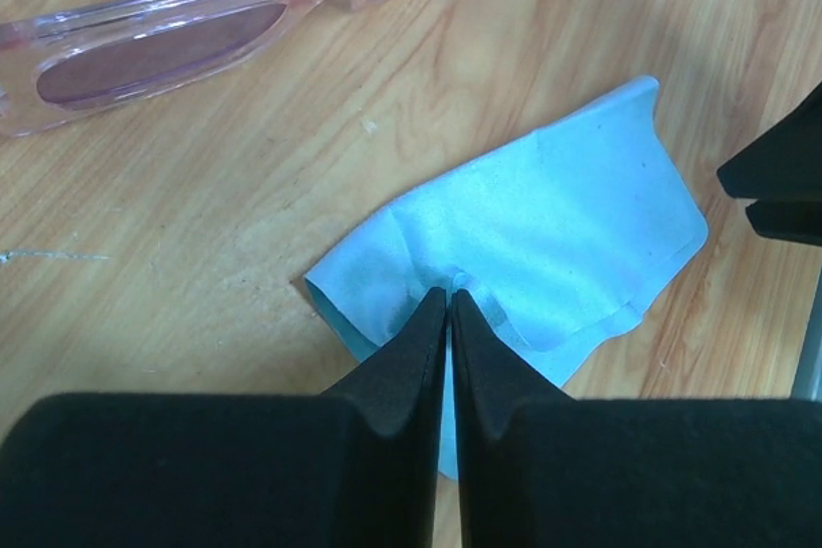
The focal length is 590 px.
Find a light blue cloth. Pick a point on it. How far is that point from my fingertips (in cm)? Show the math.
Where the fingertips would meet: at (445, 302), depth ≈ 14.9 cm
Light blue cloth: at (559, 229), depth ≈ 17.8 cm
Ahead = object depth − fingertip depth = 17.8 − 14.9 = 2.9 cm
Right of the fingertips ≈ 3.4 cm
Down from the fingertips ≈ -1.8 cm
Straight-line distance = √(ahead² + right² + down²) = √(2.9² + 3.4² + (-1.8)²) = 4.8 cm
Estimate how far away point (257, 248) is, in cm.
14.1
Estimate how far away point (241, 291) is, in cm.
13.7
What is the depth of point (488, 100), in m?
0.180
